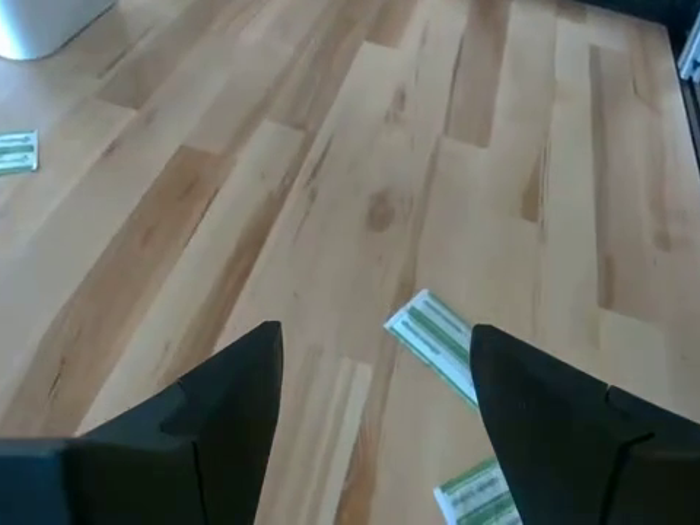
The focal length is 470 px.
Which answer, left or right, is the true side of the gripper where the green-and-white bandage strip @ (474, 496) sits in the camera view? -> Right
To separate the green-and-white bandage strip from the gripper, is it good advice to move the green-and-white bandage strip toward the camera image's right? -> Yes
